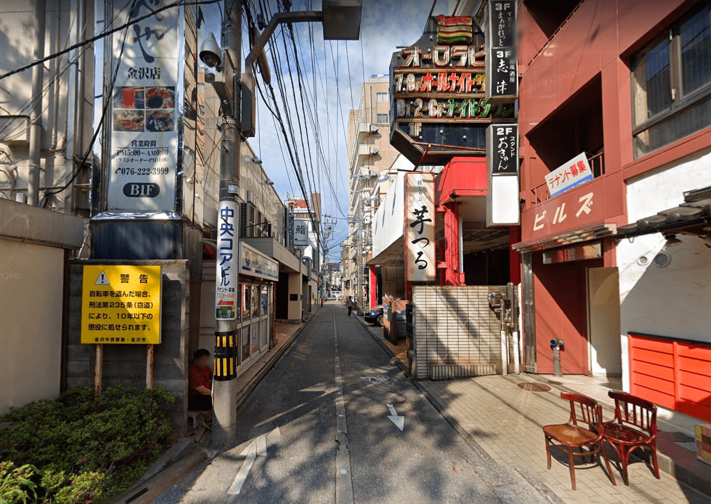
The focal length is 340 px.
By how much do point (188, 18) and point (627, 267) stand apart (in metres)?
9.53

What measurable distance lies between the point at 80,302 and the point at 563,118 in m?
11.5

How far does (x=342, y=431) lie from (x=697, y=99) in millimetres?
7529

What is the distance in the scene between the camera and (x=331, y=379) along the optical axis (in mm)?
9172

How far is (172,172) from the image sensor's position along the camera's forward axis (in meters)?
6.41

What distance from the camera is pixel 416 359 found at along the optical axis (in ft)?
29.3

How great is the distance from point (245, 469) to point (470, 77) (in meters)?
12.2

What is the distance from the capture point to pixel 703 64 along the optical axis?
510 cm

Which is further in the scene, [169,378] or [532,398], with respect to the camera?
[532,398]

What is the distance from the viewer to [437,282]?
48.4 feet

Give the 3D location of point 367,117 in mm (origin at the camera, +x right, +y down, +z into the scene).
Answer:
(1608, -17795, 45281)

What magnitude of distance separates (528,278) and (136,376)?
29.6 feet

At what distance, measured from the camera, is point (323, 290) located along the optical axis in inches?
2616

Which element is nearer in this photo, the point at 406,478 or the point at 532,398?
the point at 406,478

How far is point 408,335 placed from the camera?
34.3 feet

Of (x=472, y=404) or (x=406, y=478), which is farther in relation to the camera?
(x=472, y=404)

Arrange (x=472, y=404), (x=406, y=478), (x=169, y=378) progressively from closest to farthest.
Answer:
(x=406, y=478) → (x=169, y=378) → (x=472, y=404)

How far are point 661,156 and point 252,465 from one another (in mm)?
7670

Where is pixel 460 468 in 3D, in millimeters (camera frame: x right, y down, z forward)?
(1415, 2897, 4578)

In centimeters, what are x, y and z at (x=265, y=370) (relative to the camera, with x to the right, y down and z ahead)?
(-260, 343, 989)

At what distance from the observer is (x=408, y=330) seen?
35.2ft

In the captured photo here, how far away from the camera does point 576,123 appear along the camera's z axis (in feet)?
30.7

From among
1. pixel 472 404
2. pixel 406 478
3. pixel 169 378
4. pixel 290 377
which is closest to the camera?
pixel 406 478
